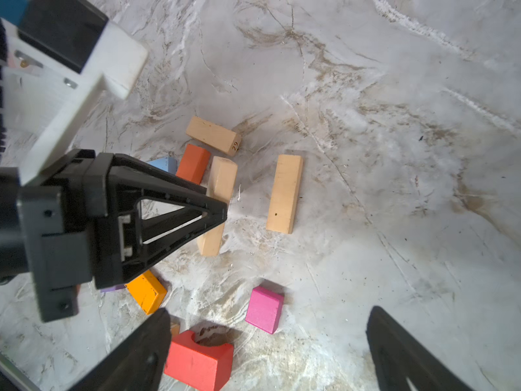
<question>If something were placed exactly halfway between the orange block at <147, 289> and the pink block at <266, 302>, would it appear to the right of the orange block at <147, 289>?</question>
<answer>yes</answer>
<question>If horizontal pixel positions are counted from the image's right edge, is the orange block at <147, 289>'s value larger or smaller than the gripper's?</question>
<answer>larger</answer>
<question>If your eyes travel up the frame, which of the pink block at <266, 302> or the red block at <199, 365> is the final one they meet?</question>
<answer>the pink block</answer>
